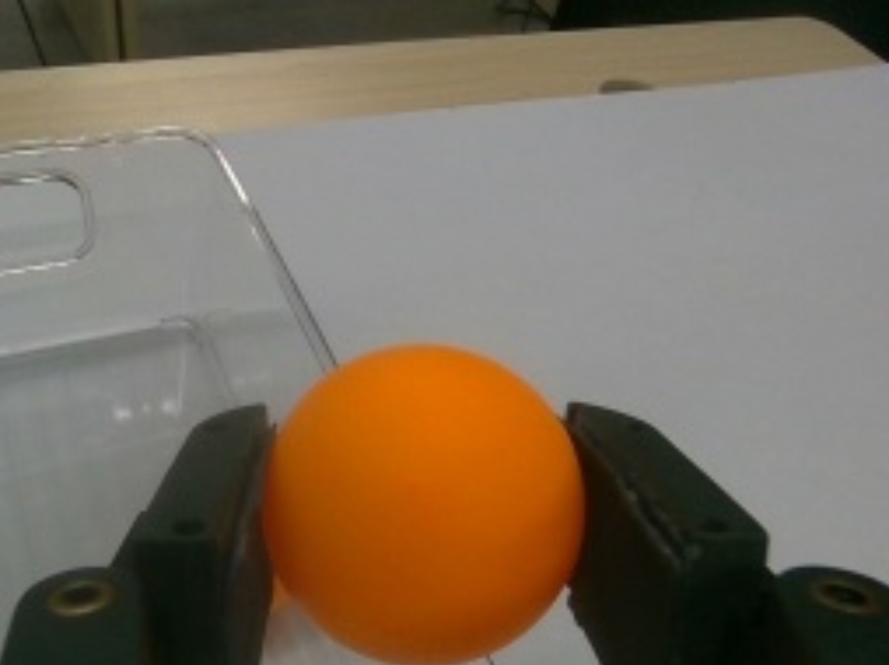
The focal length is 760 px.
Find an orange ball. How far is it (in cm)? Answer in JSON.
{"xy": [421, 509], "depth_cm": 7.1}
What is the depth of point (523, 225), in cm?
33.7
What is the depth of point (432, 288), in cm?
30.4
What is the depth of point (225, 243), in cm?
22.9
